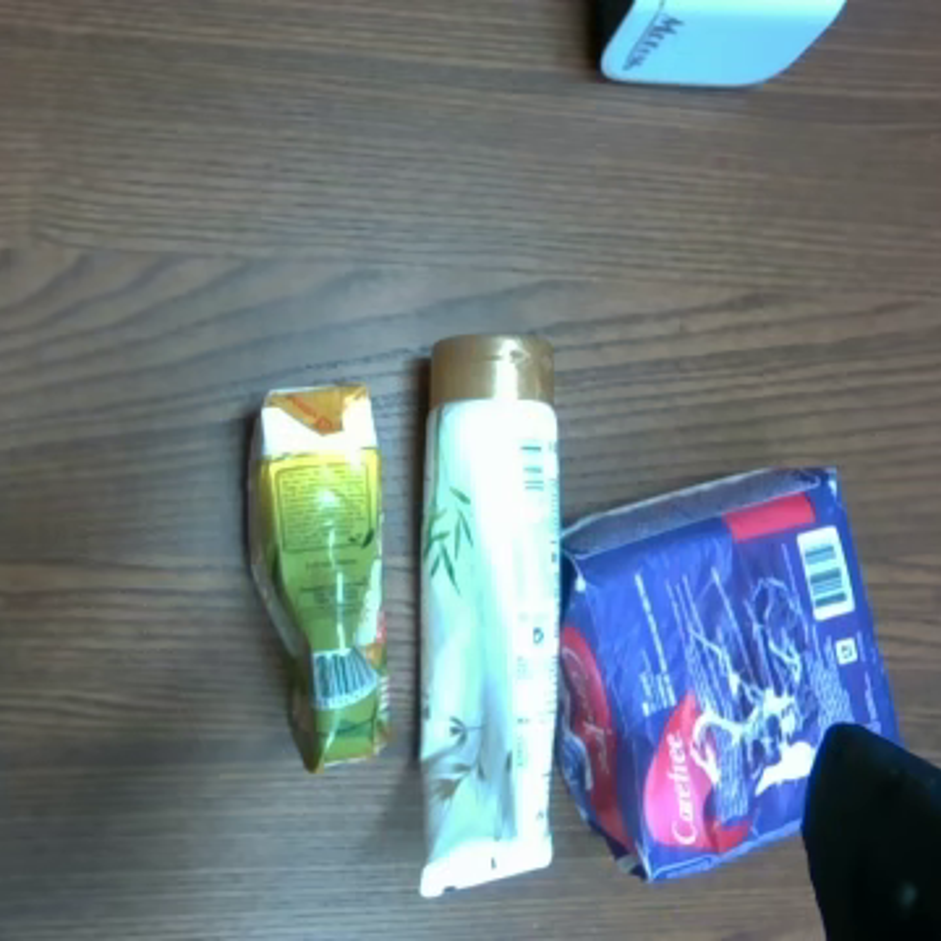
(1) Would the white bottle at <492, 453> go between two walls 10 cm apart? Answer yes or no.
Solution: Yes
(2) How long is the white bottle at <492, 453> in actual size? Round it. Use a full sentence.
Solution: The span of the white bottle at <492, 453> along its longest direction is 19 cm.
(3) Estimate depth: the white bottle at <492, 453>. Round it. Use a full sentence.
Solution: The distance from the camera to the white bottle at <492, 453> is 31 cm.
